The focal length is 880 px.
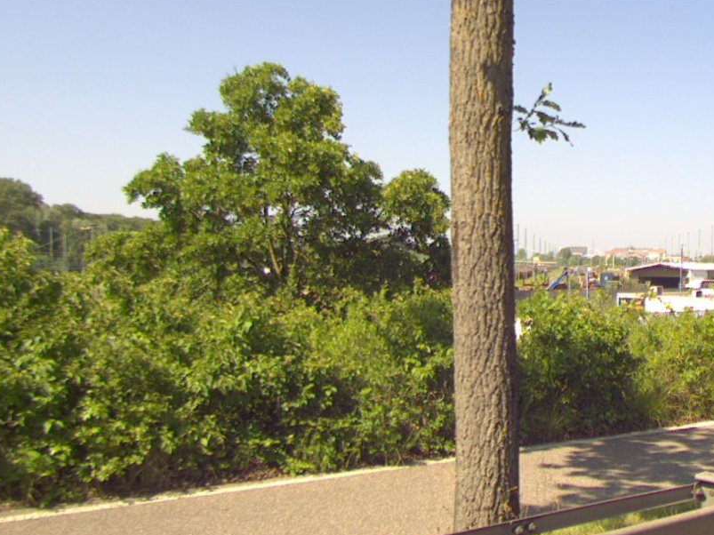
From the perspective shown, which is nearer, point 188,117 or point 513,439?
point 513,439

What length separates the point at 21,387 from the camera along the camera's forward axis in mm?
5674

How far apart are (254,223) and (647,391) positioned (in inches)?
233

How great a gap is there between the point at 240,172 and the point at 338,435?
9359 mm

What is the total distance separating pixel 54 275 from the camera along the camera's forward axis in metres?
6.93

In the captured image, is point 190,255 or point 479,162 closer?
point 479,162

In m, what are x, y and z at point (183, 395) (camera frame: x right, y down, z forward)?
(-1.18, 0.86, 6.29)

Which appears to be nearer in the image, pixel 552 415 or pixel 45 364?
pixel 45 364

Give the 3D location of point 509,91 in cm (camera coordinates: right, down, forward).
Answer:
(61, -67, 346)

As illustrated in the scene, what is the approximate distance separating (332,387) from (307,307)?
86cm

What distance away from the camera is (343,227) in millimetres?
13123

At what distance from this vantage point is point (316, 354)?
688 centimetres

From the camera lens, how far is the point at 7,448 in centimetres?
562

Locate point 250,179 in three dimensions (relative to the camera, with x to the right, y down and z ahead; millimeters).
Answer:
(-1538, -1241, 13379)

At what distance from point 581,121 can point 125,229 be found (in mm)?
11757

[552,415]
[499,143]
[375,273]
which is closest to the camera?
[499,143]

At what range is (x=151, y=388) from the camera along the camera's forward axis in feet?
20.9

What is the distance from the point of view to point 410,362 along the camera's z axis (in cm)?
763

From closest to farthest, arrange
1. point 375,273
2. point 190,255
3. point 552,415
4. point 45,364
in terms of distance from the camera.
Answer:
point 45,364 → point 552,415 → point 190,255 → point 375,273

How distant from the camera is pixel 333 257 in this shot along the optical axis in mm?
15125

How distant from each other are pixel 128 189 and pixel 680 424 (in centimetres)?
809

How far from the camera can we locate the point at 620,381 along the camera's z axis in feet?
29.0

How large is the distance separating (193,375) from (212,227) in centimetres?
664
